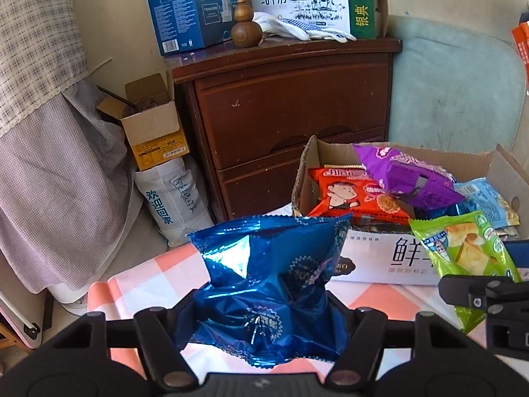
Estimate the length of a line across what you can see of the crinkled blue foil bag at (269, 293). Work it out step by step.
Real size ~ 6.9 cm
Endpoints: (269, 215), (270, 366)
Apparent size = sqrt((270 - 269)**2 + (366 - 215)**2) = 151 px
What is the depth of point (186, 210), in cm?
71.1
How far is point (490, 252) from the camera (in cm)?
14.1
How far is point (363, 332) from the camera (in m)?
0.080
